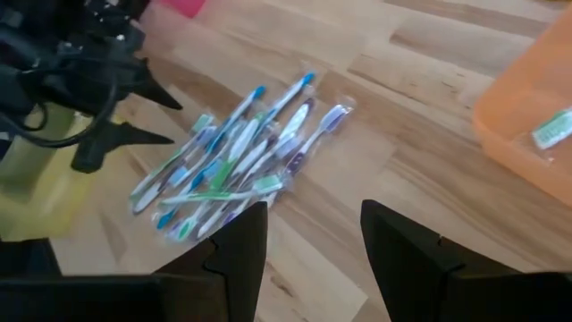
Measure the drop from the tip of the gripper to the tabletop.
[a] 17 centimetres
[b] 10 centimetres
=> [a] 17 centimetres
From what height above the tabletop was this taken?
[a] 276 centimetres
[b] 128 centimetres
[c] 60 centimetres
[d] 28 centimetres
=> [d] 28 centimetres
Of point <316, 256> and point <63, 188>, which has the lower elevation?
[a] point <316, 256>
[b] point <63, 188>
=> [a] point <316, 256>
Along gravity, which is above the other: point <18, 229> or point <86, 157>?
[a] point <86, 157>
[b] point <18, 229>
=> [a] point <86, 157>
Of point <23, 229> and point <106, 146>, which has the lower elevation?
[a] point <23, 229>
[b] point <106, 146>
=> [a] point <23, 229>
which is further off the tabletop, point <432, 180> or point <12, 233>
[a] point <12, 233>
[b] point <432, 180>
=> [a] point <12, 233>
